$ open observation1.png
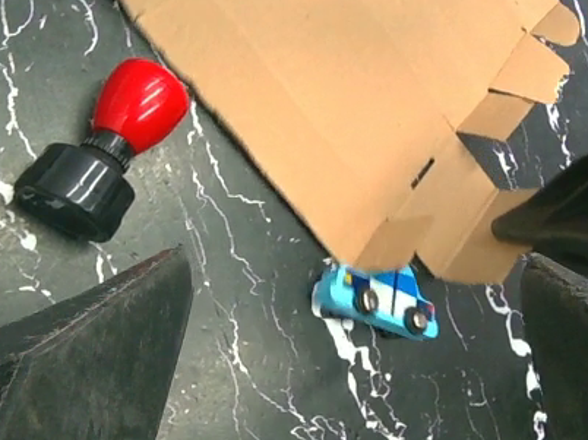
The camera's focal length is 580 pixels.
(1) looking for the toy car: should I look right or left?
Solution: right
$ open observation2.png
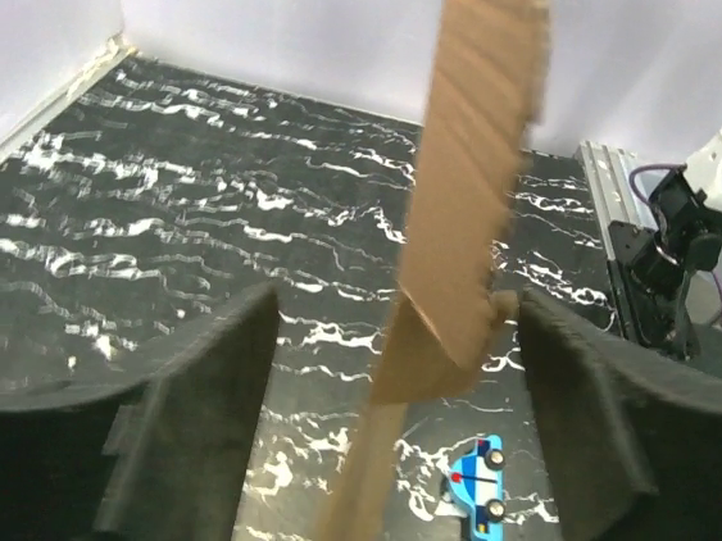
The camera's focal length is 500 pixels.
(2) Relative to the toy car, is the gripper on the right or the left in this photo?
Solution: left
